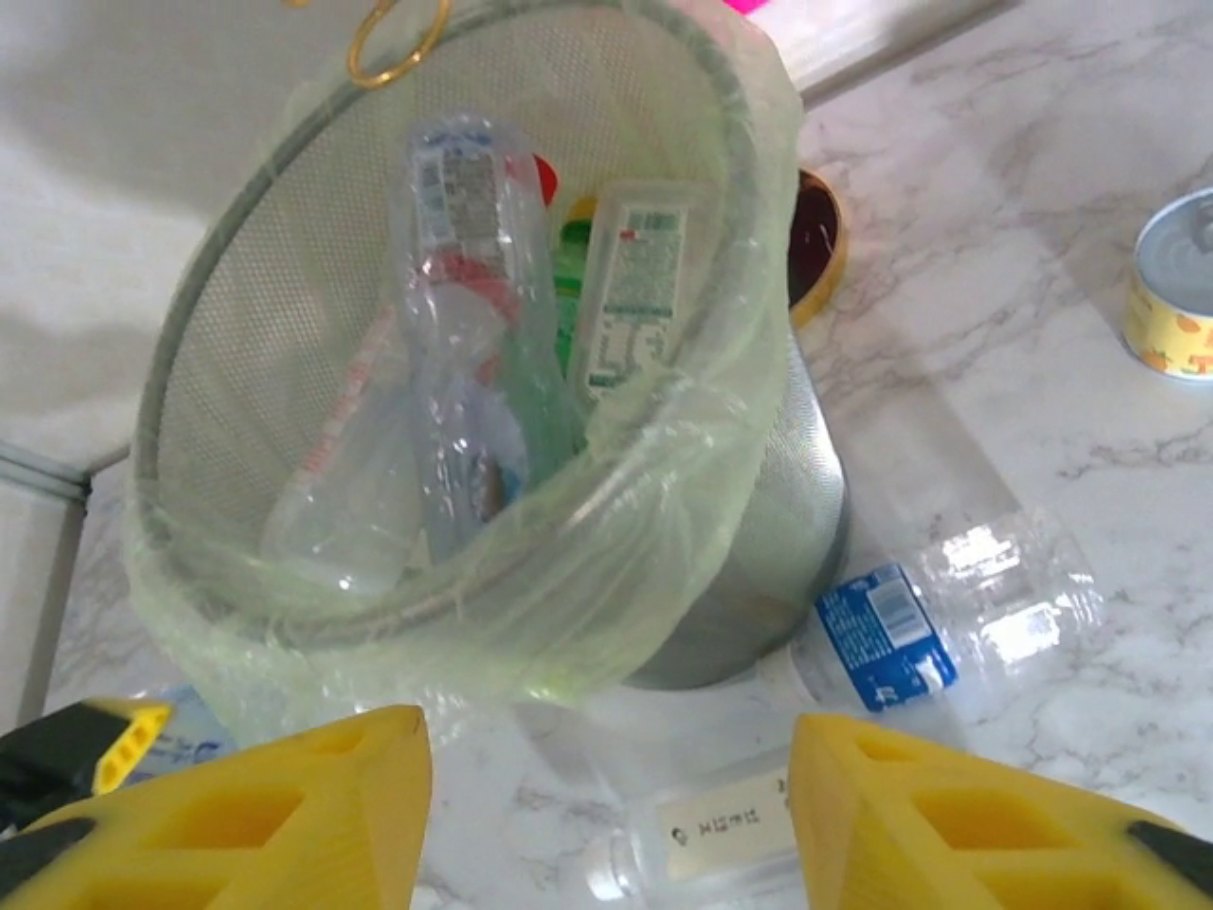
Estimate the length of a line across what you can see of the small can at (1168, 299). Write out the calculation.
Physical size ≈ 8.3 cm
Endpoints: (1168, 207), (1168, 374)
Apparent size = 374 - 207 = 167 px
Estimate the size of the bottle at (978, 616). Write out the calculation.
Physical size ≈ 15.9 cm
Endpoints: (791, 693), (1088, 572)
Apparent size = √((1088 - 791)² + (693 - 572)²) = 321 px
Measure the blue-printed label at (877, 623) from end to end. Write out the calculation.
Physical size ≈ 6.1 cm
Endpoints: (855, 578), (914, 697)
Apparent size = √((914 - 855)² + (697 - 578)²) = 133 px
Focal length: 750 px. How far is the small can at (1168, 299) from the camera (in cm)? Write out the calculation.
Distance = focal length · physical size / apparent size = 750 · 8.3 / 167 = 37.3 cm
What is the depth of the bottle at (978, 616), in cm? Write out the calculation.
Distance = focal length · physical size / apparent size = 750 · 15.9 / 321 = 37.1 cm
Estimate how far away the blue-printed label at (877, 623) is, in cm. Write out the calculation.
Distance = focal length · physical size / apparent size = 750 · 6.1 / 133 = 34.4 cm
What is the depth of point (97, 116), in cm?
52.1
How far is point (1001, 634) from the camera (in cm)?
37.6
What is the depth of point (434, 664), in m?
0.202
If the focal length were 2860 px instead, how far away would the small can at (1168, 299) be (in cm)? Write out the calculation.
Distance = focal length · physical size / apparent size = 2860 · 8.3 / 167 = 142.1 cm
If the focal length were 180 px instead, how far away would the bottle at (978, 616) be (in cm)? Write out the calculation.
Distance = focal length · physical size / apparent size = 180 · 15.9 / 321 = 8.9 cm
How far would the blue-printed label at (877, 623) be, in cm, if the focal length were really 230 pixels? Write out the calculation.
Distance = focal length · physical size / apparent size = 230 · 6.1 / 133 = 10.5 cm
